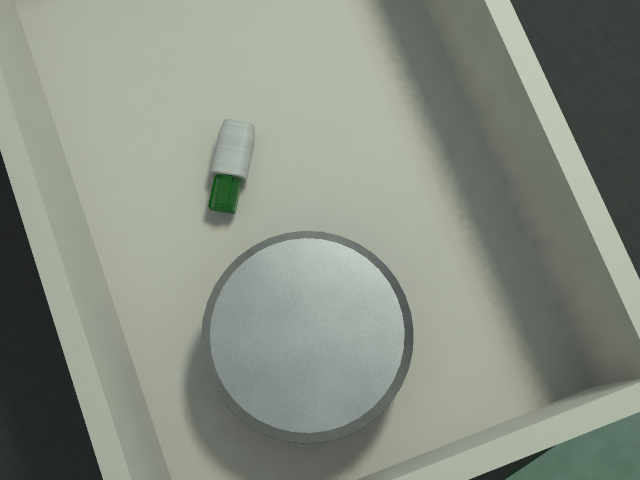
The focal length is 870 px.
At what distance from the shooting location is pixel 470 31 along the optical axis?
0.363m

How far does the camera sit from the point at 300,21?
0.410 meters

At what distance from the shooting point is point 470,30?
14.26 inches

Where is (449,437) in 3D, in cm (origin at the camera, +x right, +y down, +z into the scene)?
(5.5, 8.4, 36.8)

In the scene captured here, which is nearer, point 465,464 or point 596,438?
point 465,464

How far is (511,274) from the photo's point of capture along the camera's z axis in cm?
38.3

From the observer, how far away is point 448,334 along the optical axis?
1.239 ft

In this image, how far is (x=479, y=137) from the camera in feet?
1.303

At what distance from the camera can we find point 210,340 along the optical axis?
343mm

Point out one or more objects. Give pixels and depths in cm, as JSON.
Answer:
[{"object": "can", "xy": [307, 337], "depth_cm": 34.3}]

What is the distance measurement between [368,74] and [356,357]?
0.139 m

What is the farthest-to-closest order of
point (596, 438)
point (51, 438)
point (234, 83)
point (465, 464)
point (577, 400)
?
point (596, 438) > point (234, 83) > point (51, 438) > point (577, 400) > point (465, 464)

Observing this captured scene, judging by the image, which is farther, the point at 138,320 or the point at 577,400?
the point at 138,320

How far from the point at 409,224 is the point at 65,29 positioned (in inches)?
7.32

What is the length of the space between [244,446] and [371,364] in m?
0.071

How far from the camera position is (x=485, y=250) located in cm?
38.6

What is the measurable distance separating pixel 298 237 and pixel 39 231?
0.100m

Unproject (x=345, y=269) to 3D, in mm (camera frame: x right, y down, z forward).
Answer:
(10, 12, 349)
